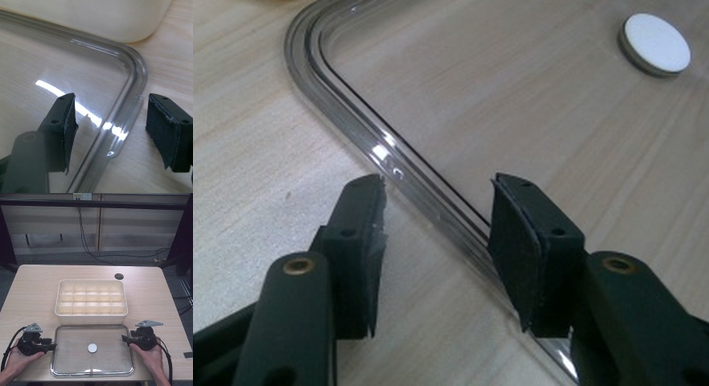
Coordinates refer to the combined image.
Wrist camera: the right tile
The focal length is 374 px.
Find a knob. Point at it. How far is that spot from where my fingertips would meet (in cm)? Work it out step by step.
Where the fingertips would meet: pixel (434, 205), depth ≈ 11.4 cm
Knob: pixel (654, 45), depth ≈ 17.7 cm
Forward = object depth - fingertip depth = 17.7 - 11.4 = 6.3 cm
Right of the fingertips ≈ 11.2 cm
Down from the fingertips ≈ -7.3 cm
Total distance = sqrt(forward^2 + right^2 + down^2) = sqrt(6.3^2 + 11.2^2 + (-7.3)^2) = 14.8 cm
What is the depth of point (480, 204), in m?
0.128
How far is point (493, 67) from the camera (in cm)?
15.5
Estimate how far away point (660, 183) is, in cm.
15.1
